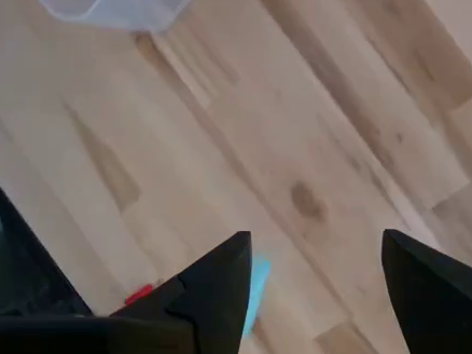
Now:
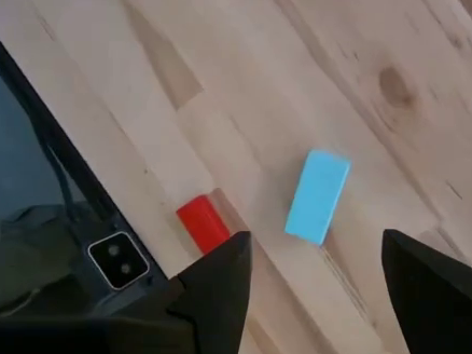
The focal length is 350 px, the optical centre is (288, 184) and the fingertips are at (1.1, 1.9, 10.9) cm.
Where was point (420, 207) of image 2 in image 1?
[332, 304]
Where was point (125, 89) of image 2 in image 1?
[76, 188]
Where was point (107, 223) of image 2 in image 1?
[67, 305]
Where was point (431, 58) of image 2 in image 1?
[334, 177]
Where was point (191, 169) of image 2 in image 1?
[137, 262]
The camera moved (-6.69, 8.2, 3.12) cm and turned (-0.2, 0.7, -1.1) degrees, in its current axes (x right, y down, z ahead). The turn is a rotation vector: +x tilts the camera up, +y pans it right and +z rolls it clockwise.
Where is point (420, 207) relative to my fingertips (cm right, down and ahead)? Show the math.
Same point in image 1: (332, 304)
Lens distortion: small
Corrected for the turn = (332, 304) rotated by (0.2, -0.7, 1.1) degrees = (325, 303)
Shift in y = 303 − 207 = 96 px
Pixels from centre = 303 − 184 = 119 px
Depth = (focal length × move down − pixels from centre × move ahead) ÷ shift = (350 × 8.2 − 119 × 3.12) ÷ 96 = (2870 − 371.28) ÷ 96 = 2498.72 ÷ 96 = 26.0 cm
Right of the camera = (x − centre x) × depth ÷ focal length = (420 − 288) × 26.0 ÷ 350 = 9.8 cm
Down from the camera = (y − centre y) × depth ÷ focal length = (207 − 184) × 26.0 ÷ 350 = 1.7 cm
From the fingertips = (right, down, depth) − fingertips = (9.8, 1.7, 26.0) − (1.1, 1.9, 10.9) = (8.7, -0.2, 15.1) cm
Between the fingers? no
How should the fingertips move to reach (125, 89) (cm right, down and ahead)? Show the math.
Same point in image 1: (76, 188)
Lens distortion: small
Corrected for the turn = (76, 188) rotated by (0.2, -0.7, 1.1) degrees = (70, 183)
Shift in y = 183 − 89 = 94 px
Pixels from centre = 183 − 184 = -1 px
Depth = (focal length × move down − pixels from centre × move ahead) ÷ shift = (350 × 8.2 − (-1) × 3.12) ÷ 94 = (2870 − (-3.12)) ÷ 94 = 2873.12 ÷ 94 = 30.6 cm
Right of the camera ≈ -14.3 cm
Down from the camera ≈ -8.4 cm
From the fingertips = (right, down, depth) − fingertips = (-14.3, -8.4, 30.6) − (1.1, 1.9, 10.9) = (-15.4, -10.3, 19.7) cm
Between the fingers? no
